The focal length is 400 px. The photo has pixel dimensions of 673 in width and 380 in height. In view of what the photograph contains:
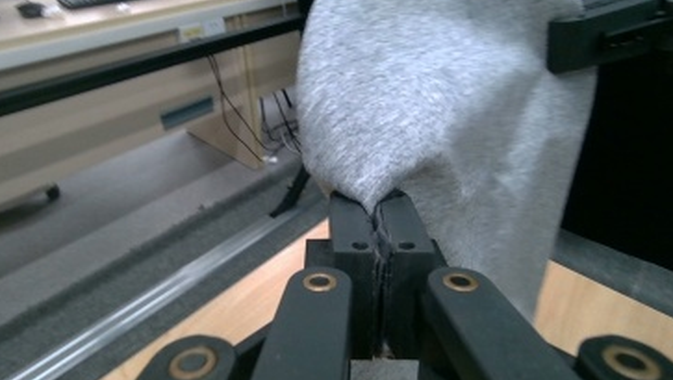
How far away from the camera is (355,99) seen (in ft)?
0.39

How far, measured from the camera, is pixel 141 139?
1.35 meters

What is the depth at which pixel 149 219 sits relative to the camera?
1518 mm

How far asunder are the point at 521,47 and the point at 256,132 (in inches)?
63.88

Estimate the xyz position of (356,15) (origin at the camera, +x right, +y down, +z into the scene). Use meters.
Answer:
(0.006, -0.057, 0.131)

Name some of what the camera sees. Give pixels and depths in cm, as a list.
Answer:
- grey hat [451, 112]: 14.4 cm

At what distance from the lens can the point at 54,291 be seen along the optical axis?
123.4 cm

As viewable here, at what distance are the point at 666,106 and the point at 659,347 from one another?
0.87 meters

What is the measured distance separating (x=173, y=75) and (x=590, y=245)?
1.56 m

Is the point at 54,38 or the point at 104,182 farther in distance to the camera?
the point at 104,182

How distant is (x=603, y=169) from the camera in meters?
1.24

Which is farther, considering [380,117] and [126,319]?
[126,319]

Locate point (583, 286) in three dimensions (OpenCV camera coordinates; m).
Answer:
(0.326, 0.128, 0.538)

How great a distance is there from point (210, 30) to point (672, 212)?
5.064 ft

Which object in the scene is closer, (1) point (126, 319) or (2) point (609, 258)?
(1) point (126, 319)

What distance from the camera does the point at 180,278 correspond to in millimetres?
1292

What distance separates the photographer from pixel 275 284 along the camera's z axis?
53.4cm

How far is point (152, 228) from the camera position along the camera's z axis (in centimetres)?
147.5
